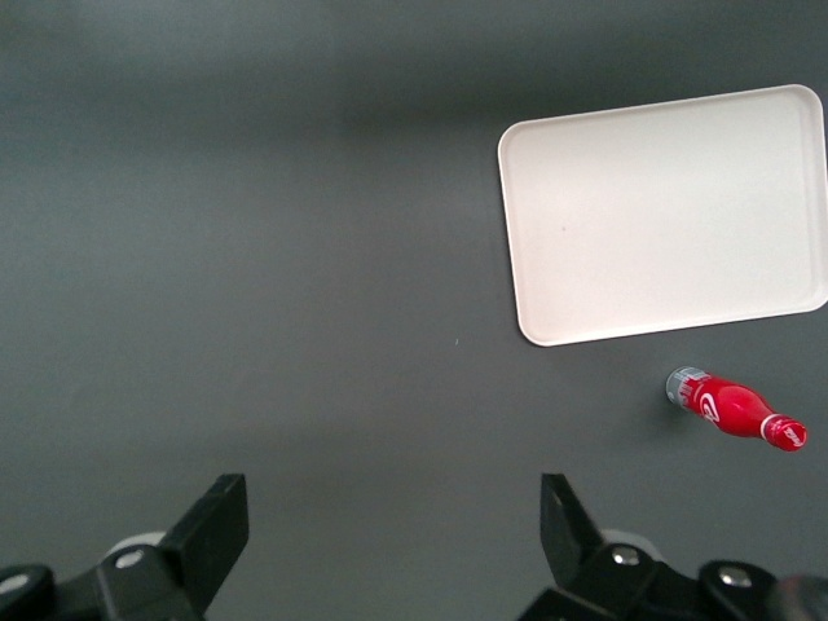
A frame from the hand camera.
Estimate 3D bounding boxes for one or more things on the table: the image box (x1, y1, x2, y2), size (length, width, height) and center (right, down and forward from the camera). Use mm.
- red bottle: [666, 367, 807, 452]; [41, 41, 185]; [317, 94, 512] mm

